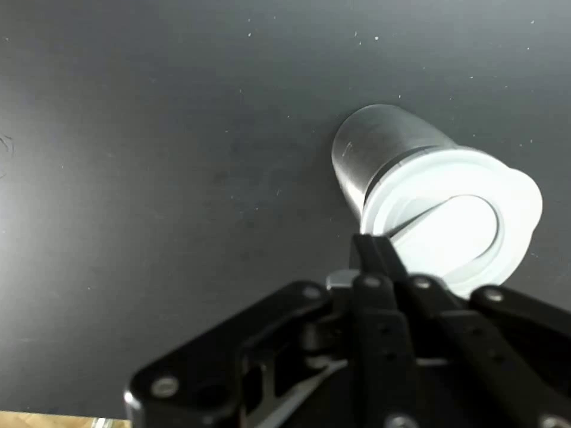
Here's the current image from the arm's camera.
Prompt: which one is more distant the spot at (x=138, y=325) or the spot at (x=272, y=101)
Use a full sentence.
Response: When the spot at (x=138, y=325) and the spot at (x=272, y=101) are compared by camera distance, the farther is the spot at (x=138, y=325).

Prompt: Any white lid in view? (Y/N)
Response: Y

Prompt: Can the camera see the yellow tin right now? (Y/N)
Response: N

